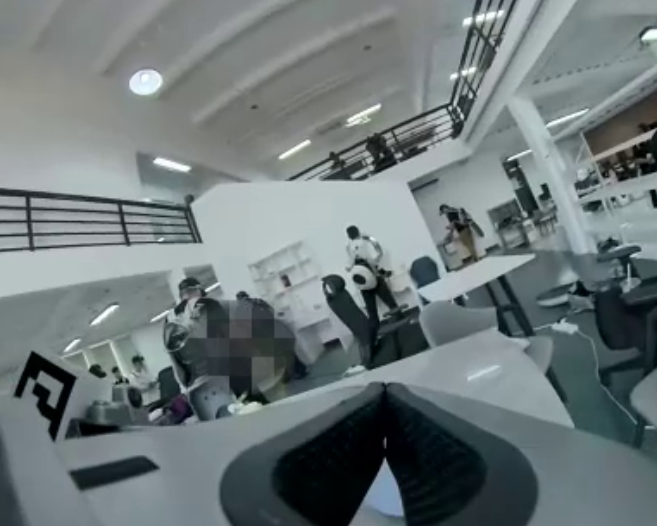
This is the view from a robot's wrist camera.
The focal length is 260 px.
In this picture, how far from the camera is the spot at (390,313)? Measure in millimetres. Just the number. 2233
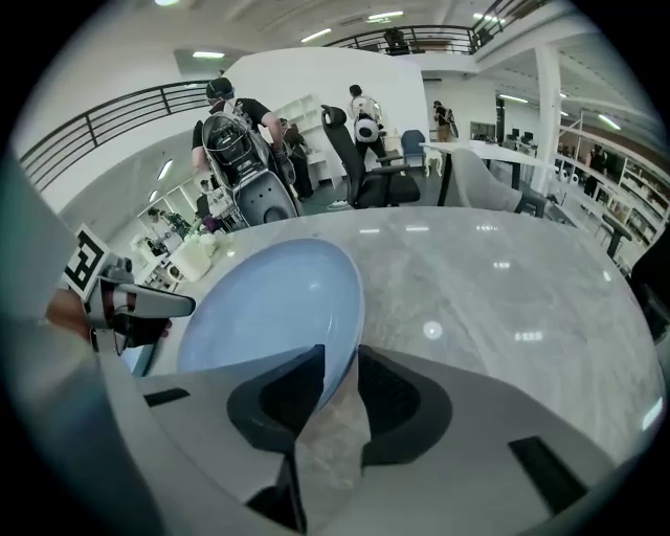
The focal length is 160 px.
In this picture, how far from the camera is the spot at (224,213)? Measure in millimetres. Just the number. 3013
